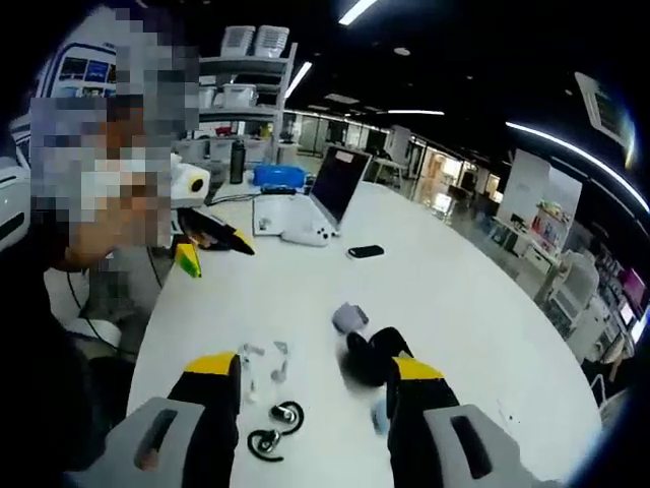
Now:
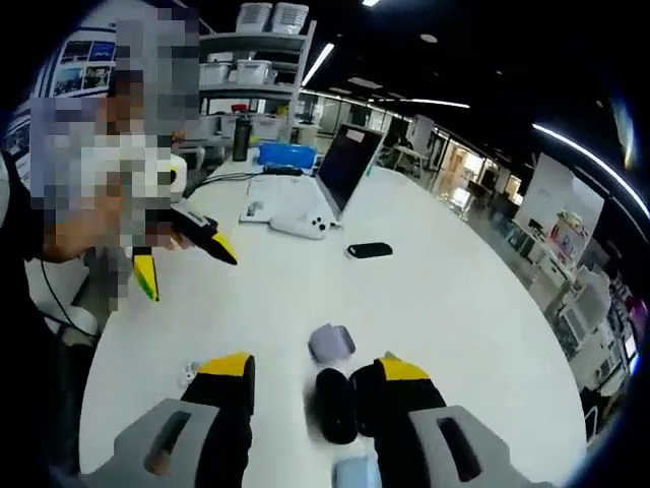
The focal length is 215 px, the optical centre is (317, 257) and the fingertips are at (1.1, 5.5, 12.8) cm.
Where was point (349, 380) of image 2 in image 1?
[369, 342]
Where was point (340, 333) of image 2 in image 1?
[356, 311]
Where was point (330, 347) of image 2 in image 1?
[350, 320]
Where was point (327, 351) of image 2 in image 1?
[349, 323]
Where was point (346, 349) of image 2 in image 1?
[362, 321]
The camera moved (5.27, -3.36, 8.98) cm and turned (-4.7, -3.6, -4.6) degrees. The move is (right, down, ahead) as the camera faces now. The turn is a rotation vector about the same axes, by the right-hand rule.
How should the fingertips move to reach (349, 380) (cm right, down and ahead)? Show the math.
Match in image 1: (369, 342)
Lens distortion: too large to triangulate
Estimated depth: about 23.0 cm
Right of the camera: about 4.0 cm
Down from the camera: about 15.1 cm
From the fingertips = (right, down, depth) - fingertips = (4.0, 15.1, 23.0) - (1.1, 5.5, 12.8) = (2.9, 9.6, 10.2) cm
Between the fingers? no
